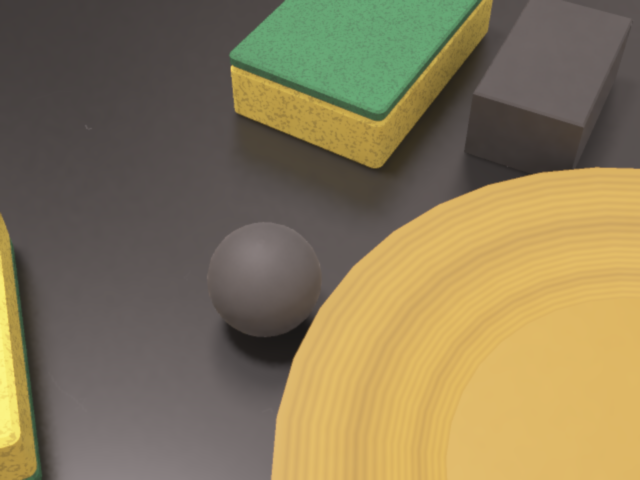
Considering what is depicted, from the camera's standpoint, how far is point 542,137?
14.43 inches

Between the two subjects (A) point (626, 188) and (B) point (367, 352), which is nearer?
(B) point (367, 352)

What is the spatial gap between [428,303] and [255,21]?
0.20 meters

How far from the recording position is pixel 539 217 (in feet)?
1.15

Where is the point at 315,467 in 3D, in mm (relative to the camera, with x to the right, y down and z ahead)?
(-1, 69, 280)

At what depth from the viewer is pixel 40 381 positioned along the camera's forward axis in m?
0.32

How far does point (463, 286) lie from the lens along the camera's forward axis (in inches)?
13.03

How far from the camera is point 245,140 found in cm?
39.8

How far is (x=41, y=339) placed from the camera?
330mm

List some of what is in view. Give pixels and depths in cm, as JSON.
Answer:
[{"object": "block", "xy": [546, 86], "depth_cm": 36.9}]

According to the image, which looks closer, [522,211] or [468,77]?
[522,211]

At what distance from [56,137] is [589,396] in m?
0.24

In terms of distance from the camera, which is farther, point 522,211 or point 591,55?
point 591,55

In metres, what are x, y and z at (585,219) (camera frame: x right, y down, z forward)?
(0.101, -0.008, 0.349)

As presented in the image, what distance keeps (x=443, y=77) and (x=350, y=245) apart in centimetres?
10.1

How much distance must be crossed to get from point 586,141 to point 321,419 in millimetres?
180

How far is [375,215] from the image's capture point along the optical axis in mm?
369

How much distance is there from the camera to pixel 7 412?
0.28 metres
